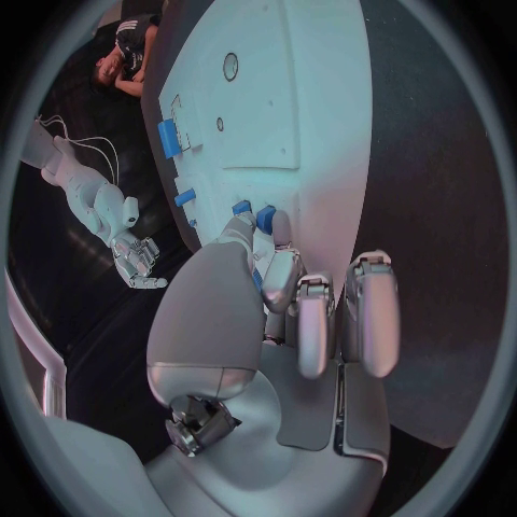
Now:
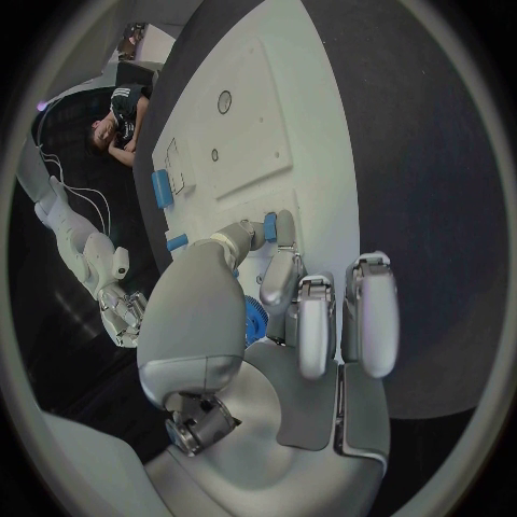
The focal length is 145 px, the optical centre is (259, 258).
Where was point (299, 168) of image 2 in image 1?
[306, 170]
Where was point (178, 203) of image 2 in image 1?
[186, 155]
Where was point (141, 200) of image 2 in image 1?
[150, 139]
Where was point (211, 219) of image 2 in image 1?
[217, 184]
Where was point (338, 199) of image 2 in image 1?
[339, 220]
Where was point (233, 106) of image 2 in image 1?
[240, 74]
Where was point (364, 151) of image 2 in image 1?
[381, 184]
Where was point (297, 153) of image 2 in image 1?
[306, 155]
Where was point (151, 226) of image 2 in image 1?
[161, 166]
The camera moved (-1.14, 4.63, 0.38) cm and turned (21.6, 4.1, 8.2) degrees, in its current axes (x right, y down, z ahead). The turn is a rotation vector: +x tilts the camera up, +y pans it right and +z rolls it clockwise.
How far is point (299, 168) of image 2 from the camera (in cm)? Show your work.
In image 1: (306, 170)
Lens distortion: too large to triangulate
Depth ≈ 11.3 cm
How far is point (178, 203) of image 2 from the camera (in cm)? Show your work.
In image 1: (186, 155)
Lens distortion: too large to triangulate
Depth ≈ 25.1 cm
